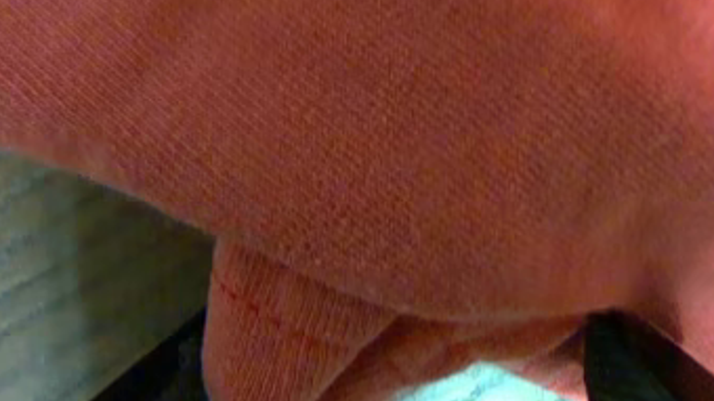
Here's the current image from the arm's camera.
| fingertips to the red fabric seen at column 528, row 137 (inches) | 1.6 |
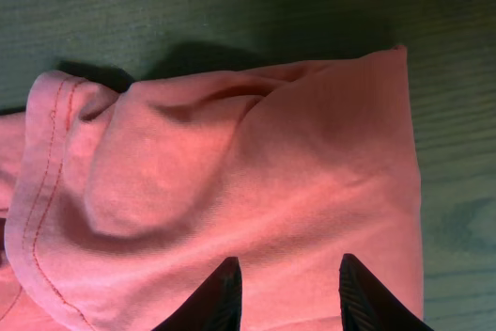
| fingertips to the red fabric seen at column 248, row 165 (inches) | 2.7 |
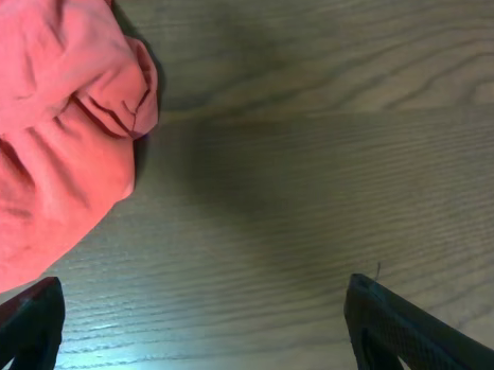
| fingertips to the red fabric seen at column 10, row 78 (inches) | 9.1 |
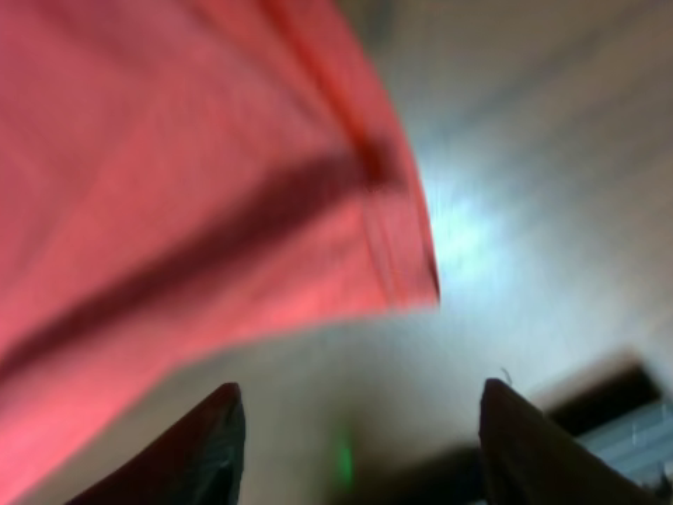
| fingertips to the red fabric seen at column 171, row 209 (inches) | 4.1 |
